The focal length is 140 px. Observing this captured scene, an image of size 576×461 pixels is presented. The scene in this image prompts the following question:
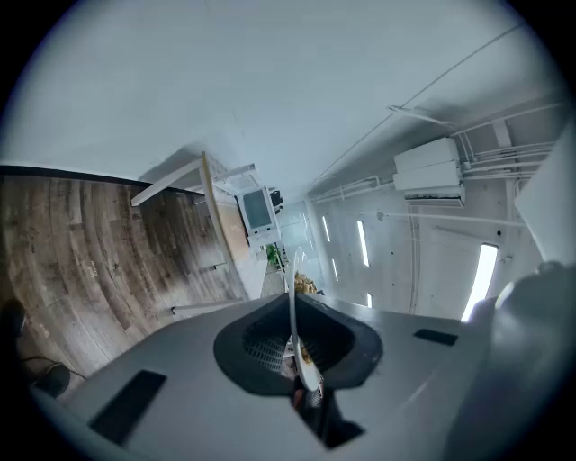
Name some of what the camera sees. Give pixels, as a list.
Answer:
- plate (292,306)

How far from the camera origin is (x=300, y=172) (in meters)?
2.155

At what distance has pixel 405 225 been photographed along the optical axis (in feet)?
7.768

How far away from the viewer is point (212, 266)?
1.650 meters

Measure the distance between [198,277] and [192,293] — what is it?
0.213 metres

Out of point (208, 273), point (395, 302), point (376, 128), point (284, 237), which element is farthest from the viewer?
point (284, 237)

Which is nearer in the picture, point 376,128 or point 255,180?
point 255,180

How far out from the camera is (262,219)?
40.72 inches

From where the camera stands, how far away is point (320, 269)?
626.9 centimetres

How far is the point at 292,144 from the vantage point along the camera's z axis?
1.096 metres

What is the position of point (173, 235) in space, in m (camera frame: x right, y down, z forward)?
(-1.114, 0.064, 1.080)

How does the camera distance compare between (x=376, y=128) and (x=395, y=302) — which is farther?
(x=395, y=302)

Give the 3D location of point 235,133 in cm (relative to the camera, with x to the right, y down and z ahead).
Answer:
(-33.2, -58.8, 71.0)

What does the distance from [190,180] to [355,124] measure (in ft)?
5.244

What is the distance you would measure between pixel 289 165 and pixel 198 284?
1773mm

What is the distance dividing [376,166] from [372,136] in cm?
172.4

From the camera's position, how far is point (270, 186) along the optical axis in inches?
104.64

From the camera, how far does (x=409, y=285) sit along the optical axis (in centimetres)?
249.4
